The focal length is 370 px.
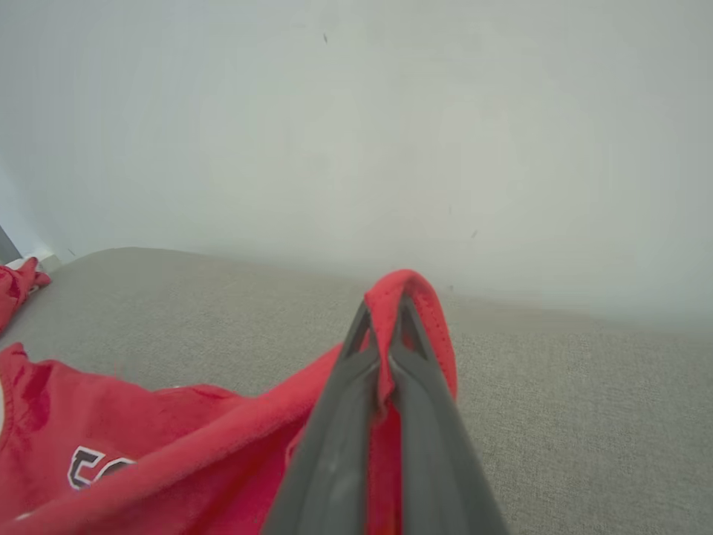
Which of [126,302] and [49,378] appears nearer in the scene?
[49,378]

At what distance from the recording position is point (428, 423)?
0.206 ft

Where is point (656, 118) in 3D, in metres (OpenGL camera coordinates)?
(0.300, 0.151, -0.335)

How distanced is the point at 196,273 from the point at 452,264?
345mm

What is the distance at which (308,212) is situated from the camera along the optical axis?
0.595 meters

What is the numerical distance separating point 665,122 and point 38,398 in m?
0.587

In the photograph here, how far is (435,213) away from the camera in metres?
0.497

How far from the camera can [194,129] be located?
621 mm

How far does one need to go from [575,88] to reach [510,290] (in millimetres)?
256

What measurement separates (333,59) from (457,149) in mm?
187

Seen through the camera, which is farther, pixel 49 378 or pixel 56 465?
pixel 49 378

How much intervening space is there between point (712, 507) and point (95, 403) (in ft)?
1.226

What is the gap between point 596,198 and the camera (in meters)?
0.392

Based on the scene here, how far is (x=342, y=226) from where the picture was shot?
578 mm

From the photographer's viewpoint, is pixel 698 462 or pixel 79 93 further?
pixel 79 93

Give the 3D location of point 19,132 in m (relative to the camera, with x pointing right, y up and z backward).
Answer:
(-0.717, 0.287, -0.855)

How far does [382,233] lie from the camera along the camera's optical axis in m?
0.552

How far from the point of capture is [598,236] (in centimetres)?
40.8

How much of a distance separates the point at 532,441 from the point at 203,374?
260mm

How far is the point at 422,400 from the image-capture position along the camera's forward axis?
68mm

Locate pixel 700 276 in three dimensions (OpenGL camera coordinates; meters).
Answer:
(0.400, -0.008, -0.371)

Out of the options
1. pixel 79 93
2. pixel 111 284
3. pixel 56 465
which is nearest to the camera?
pixel 56 465

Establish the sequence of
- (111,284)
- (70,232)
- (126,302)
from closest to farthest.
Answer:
(126,302) < (111,284) < (70,232)
